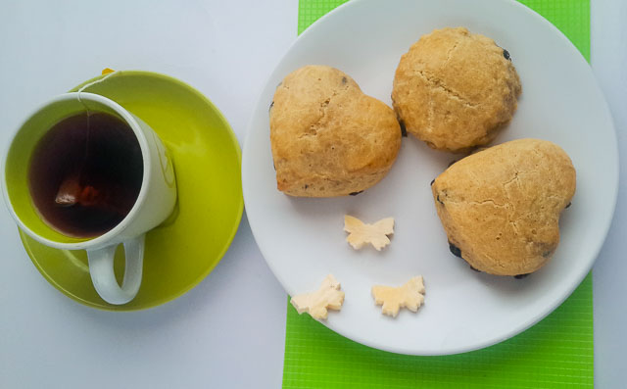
(1) Tell me which of the teacup handle and the green saucer sits nearer to the lens.
Solution: the teacup handle
(2) I'm curious how wide the green saucer is. A rough figure will do.
Solution: 0.14 m
(3) Could you tell me the width of the dark brewed tea? A rough figure will do.
Solution: 0.06 m
(4) Any idea how wide the golden brown scone at pixel (506, 205) is? A rough figure will do.
Solution: 0.08 m
